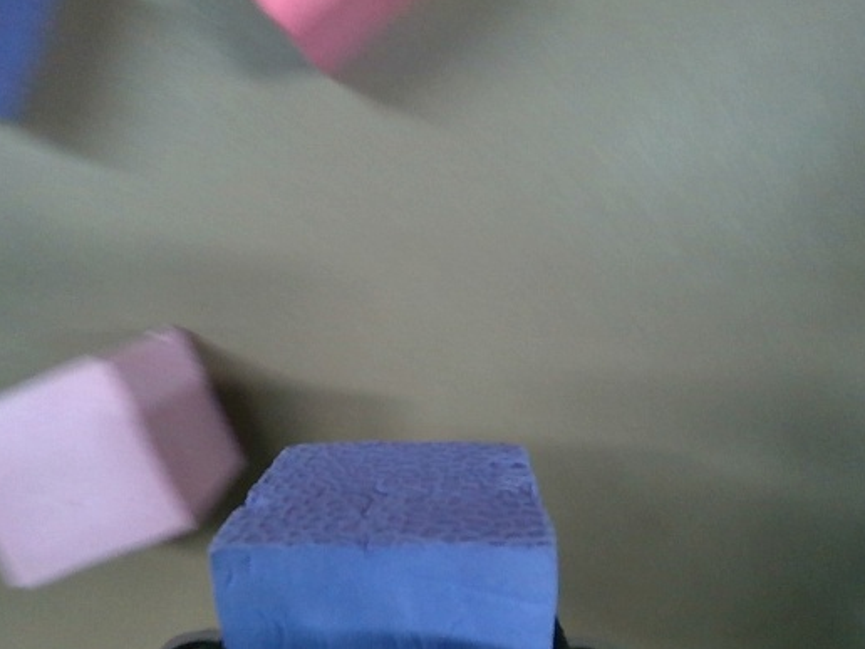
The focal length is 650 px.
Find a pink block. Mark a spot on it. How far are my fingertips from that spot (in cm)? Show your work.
Where the fingertips would meet: at (405, 621), depth ≈ 16.4 cm
Pink block: at (99, 460), depth ≈ 19.5 cm
Ahead = object depth − fingertip depth = 19.5 − 16.4 = 3.1 cm
Right of the fingertips ≈ -9.4 cm
Down from the fingertips ≈ -3.7 cm
Straight-line distance = √(ahead² + right² + down²) = √(3.1² + (-9.4)² + (-3.7)²) = 10.6 cm
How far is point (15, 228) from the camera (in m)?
0.235
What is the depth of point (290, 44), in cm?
22.1
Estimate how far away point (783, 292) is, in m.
0.242
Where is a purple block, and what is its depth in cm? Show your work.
Position in the image: (386, 571)
Edges: (217, 607), (555, 607)
Span in the image = 555 − 217 = 338 px
Real span ≈ 5.9 cm
Depth = focal length × real span ÷ span in the image = 650 × 5.9 ÷ 338 = 11.3 cm
